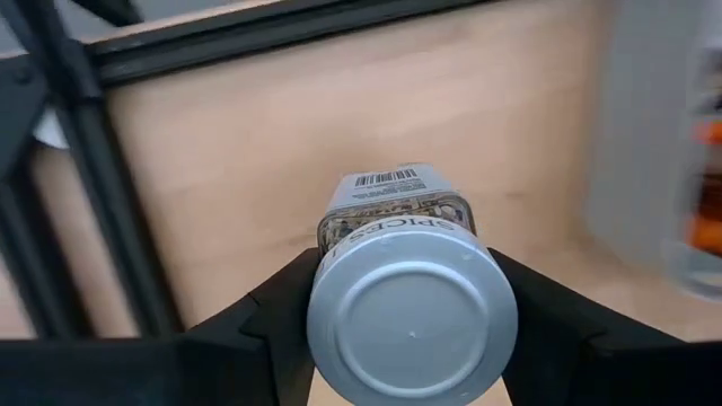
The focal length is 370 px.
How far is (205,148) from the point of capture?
220mm

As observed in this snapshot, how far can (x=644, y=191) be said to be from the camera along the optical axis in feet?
0.64

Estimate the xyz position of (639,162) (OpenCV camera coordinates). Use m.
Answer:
(0.152, -0.024, 0.200)

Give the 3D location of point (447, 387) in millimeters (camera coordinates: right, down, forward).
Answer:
(18, 38, 77)

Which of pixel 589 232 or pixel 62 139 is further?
pixel 589 232

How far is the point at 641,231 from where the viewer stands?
0.20 m

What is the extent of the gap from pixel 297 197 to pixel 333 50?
0.09 meters

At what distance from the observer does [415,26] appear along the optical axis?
222 mm

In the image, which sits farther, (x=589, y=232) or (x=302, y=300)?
(x=589, y=232)

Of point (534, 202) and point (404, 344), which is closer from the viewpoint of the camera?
point (404, 344)

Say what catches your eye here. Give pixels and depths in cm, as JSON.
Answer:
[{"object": "white-capped spice jar", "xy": [397, 226], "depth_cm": 7.7}]

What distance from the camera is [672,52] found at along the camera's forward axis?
0.18 metres

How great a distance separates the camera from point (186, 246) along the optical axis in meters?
0.23

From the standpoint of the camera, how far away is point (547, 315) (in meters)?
0.07

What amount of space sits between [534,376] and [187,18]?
0.722ft

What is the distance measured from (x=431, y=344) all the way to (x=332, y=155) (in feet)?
0.55

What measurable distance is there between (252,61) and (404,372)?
19.7cm

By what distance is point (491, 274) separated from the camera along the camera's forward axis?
75mm
